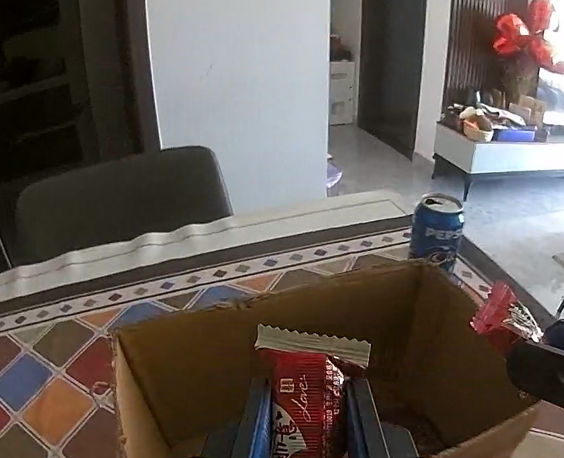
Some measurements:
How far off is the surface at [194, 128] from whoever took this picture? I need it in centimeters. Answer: 131.9 centimeters
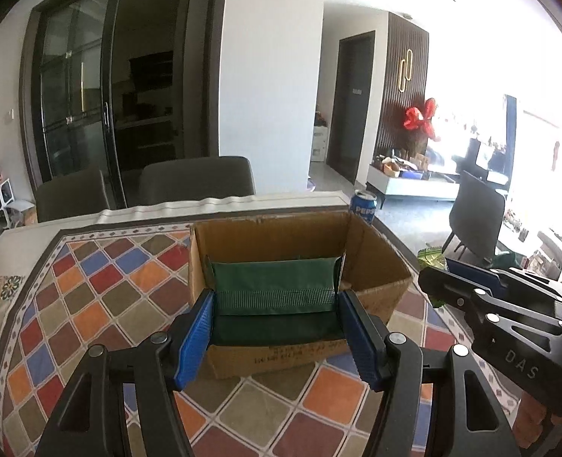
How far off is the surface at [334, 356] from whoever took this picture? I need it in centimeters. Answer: 28.7 centimeters
